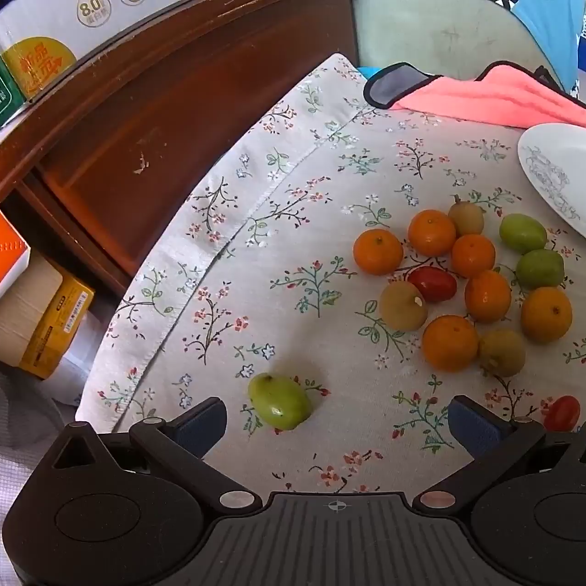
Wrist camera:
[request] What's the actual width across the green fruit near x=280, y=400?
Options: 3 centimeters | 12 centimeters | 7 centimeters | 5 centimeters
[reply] 3 centimeters
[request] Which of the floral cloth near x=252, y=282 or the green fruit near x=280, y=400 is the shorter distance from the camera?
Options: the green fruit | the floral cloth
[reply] the green fruit
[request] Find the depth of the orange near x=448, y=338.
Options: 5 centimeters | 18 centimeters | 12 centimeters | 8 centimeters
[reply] 18 centimeters
